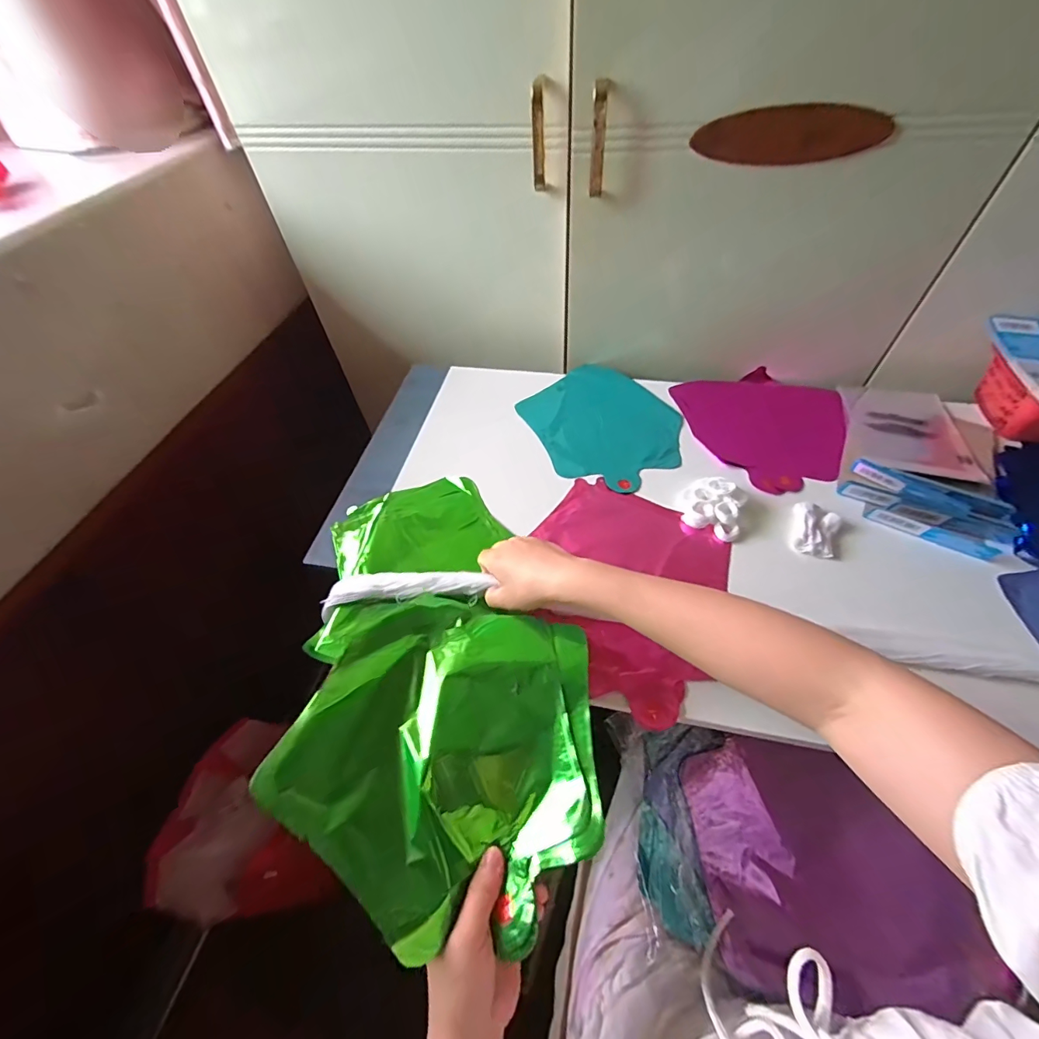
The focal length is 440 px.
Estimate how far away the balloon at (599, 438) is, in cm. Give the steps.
Endpoints: (556, 473), (671, 406)
Physical span ≈ 18.6 cm
Span in pixels = √((671 − 556)² + (473 − 406)²) = 133 px
Depth = focal length × physical span / span in pixels = 440 × 18.6 / 133 = 61.5 cm
